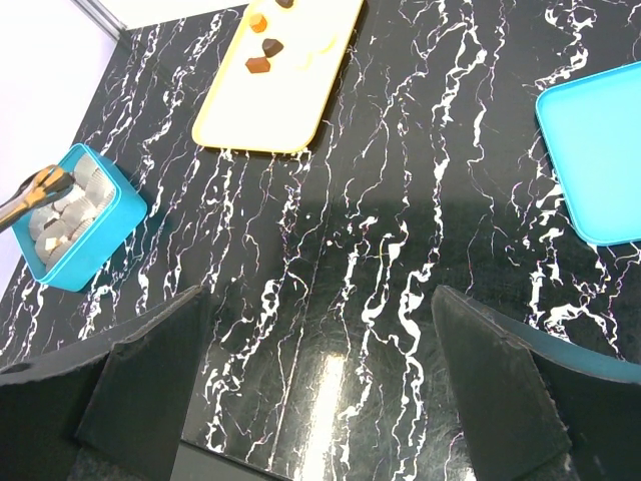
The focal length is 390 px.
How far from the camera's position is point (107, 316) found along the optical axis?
1.873 ft

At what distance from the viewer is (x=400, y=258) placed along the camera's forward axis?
434mm

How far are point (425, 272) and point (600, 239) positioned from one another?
16.4 cm

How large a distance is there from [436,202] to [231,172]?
0.300m

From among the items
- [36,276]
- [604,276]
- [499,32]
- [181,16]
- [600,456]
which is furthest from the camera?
[181,16]

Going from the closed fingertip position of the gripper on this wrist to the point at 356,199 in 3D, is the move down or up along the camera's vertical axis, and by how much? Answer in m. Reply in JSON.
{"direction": "up", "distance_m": 0.074}

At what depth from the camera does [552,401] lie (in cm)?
7.2

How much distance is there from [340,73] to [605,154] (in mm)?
349

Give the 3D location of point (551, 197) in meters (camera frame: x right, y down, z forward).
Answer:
(0.230, -0.048, 0.395)

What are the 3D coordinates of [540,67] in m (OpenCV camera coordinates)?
(0.250, -0.205, 0.449)

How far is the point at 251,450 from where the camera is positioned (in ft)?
1.387

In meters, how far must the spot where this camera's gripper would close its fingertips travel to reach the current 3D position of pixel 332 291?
0.304

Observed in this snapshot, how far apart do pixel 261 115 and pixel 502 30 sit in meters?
0.341

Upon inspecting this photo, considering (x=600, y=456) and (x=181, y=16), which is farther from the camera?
(x=181, y=16)

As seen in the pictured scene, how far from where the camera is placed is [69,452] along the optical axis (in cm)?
6.9

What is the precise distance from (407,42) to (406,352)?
16.23 inches

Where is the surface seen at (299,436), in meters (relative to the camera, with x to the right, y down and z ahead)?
(-0.026, 0.200, 0.409)

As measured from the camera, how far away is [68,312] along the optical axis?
0.605 metres

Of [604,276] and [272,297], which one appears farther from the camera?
[272,297]

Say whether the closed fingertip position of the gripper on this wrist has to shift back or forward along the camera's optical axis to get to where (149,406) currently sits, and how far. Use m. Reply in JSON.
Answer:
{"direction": "back", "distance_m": 0.050}

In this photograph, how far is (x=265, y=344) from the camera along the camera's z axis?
460 mm

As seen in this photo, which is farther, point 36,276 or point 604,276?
point 36,276

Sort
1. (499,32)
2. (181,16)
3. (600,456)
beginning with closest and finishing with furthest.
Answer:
(600,456)
(499,32)
(181,16)

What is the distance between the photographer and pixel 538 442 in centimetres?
7.7

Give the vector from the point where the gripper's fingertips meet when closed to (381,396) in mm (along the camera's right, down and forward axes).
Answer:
(58, 132, 243)

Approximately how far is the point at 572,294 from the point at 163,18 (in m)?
0.876

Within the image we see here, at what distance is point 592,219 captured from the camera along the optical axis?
1.222ft
